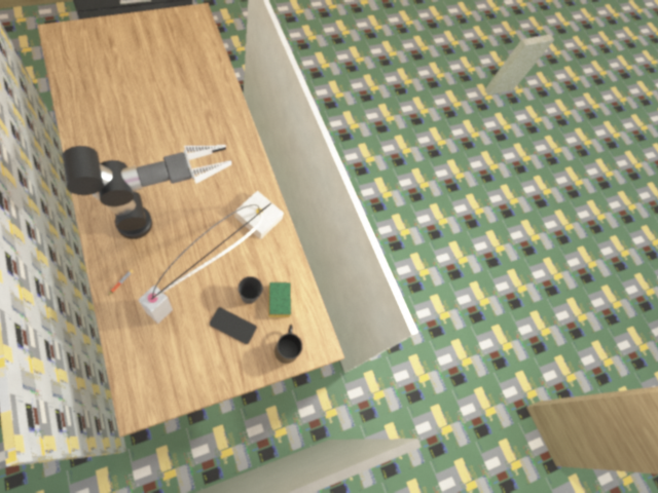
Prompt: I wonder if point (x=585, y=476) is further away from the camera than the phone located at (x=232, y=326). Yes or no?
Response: Yes.

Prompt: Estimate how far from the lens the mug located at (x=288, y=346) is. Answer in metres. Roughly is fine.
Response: 1.4

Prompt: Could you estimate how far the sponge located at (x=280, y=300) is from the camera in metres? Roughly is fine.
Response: 1.4

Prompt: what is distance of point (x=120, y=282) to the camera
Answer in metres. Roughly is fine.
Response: 1.4

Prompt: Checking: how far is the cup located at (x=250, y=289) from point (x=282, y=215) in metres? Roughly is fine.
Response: 0.3

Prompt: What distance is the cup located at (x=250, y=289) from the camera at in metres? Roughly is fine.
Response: 1.5

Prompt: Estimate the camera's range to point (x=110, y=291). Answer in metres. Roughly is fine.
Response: 1.4

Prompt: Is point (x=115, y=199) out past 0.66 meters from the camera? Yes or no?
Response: Yes.

